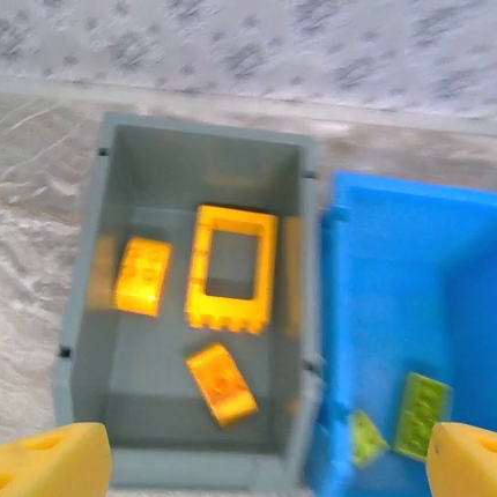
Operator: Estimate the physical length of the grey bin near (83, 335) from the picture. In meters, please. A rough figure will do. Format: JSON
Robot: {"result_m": 0.25}
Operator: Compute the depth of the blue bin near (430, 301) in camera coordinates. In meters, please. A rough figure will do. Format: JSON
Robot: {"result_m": 0.43}
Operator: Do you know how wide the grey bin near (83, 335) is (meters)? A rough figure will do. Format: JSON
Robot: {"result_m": 0.15}
